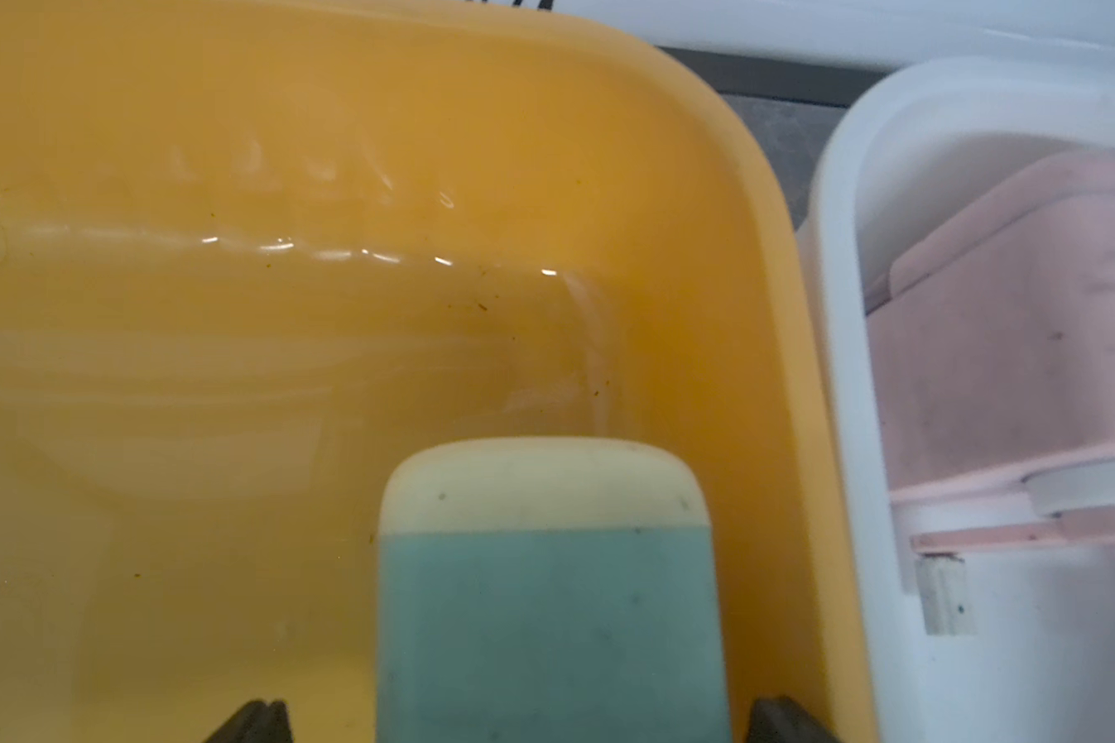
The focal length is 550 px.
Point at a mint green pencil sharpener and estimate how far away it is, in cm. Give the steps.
Position in the image: (551, 682)
Edge pixels: (377, 668), (725, 668)
Size in pixels = 725 - 377 = 348 px
Actual size ≈ 5.0 cm
Depth = focal length * actual size / size in pixels = 550 * 5.0 / 348 = 7.9 cm
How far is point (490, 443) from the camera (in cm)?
8.7
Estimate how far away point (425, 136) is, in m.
0.139
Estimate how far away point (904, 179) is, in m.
0.140
